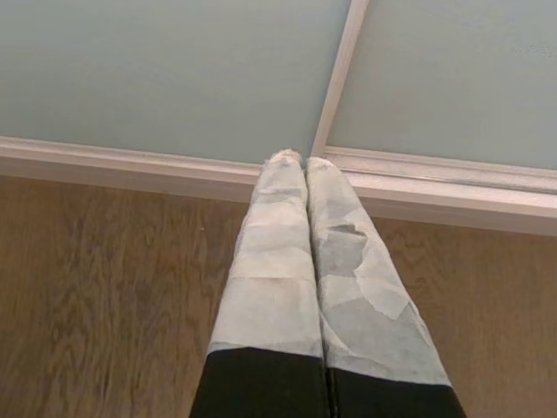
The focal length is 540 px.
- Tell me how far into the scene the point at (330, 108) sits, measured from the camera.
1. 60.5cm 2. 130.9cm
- 1
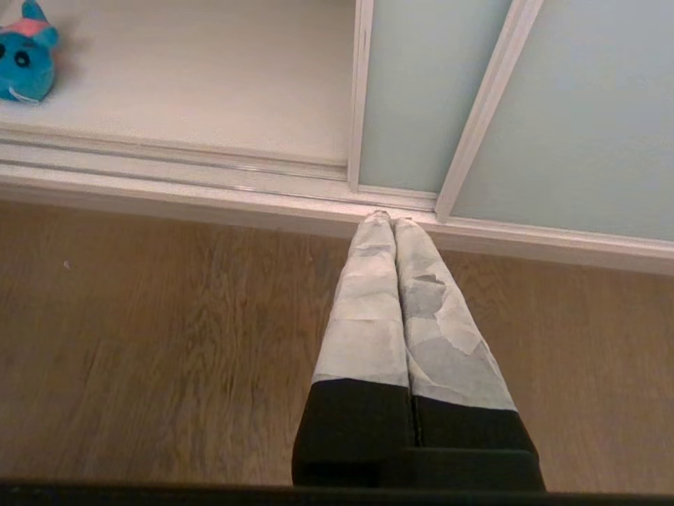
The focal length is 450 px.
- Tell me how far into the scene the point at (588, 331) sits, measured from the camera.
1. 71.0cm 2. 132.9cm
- 1
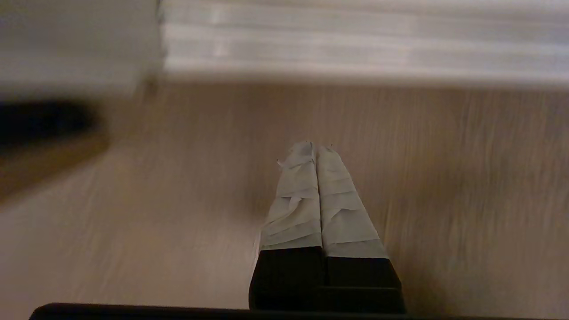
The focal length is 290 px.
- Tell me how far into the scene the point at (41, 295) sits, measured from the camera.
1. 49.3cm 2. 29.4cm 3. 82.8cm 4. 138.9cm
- 1
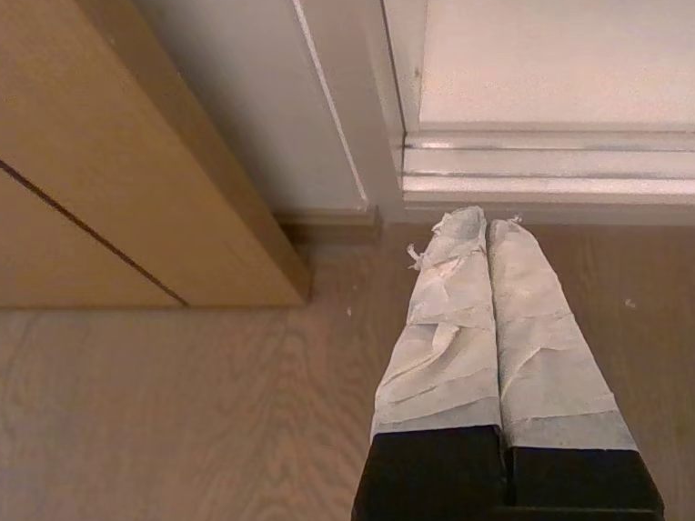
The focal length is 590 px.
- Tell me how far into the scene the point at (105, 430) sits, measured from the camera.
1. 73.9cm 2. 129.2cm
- 1
